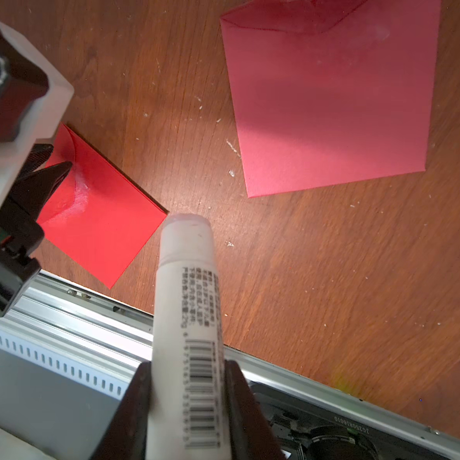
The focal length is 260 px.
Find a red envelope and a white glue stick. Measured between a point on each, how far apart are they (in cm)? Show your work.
Red envelope: pixel (332, 63), depth ≈ 15.0 cm
White glue stick: pixel (187, 420), depth ≈ 6.7 cm
Offset across the image ≈ 15.8 cm
Depth offset = 15.0 - 6.7 = 8.3 cm
Total distance = sqrt(offset across the image^2 + depth offset^2) = sqrt(15.8^2 + 8.3^2) = 17.8 cm
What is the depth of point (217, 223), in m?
0.208
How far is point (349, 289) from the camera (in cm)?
20.2
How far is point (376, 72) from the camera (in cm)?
14.7
